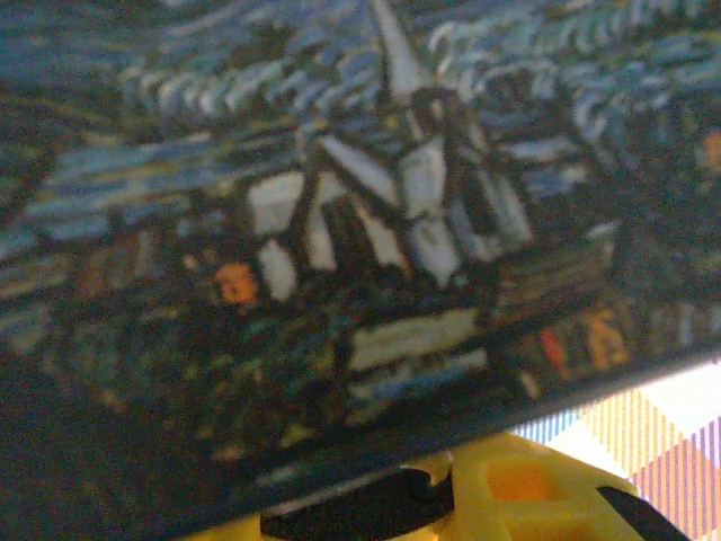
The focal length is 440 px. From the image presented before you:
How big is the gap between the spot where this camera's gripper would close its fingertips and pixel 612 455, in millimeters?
652

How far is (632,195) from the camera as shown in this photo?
5.5 centimetres

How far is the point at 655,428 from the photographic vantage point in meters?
0.575

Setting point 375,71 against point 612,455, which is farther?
point 612,455

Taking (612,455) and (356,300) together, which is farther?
(612,455)

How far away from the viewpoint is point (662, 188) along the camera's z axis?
5.6cm

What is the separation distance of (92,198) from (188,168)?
0.034 ft

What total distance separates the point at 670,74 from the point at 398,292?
4.3 cm

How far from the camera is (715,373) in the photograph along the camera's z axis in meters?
0.548

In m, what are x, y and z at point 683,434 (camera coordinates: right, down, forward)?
(0.418, 0.206, 0.556)

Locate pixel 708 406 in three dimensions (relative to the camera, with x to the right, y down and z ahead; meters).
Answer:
(0.442, 0.168, 0.547)

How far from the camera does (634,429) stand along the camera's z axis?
58.8 cm

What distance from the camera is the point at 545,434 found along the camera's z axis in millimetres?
659

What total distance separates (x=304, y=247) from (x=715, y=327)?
0.056 m

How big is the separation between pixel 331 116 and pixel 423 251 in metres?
0.018

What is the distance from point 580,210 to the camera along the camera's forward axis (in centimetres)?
5.4

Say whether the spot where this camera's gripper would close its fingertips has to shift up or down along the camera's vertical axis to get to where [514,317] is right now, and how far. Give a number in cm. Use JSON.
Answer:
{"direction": "up", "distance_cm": 3.0}

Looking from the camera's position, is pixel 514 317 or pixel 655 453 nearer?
pixel 514 317

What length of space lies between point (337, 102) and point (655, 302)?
4.8 cm

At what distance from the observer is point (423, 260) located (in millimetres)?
52

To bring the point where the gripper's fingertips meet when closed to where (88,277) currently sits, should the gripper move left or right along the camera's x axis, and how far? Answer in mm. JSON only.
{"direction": "left", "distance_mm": 29}

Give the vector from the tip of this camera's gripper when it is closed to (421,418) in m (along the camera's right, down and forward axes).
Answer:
(0.008, -0.017, -0.038)

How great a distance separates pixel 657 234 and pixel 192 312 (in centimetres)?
5.8

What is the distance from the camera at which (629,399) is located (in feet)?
1.972

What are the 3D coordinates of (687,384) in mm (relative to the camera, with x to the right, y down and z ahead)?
(430, 146, 564)
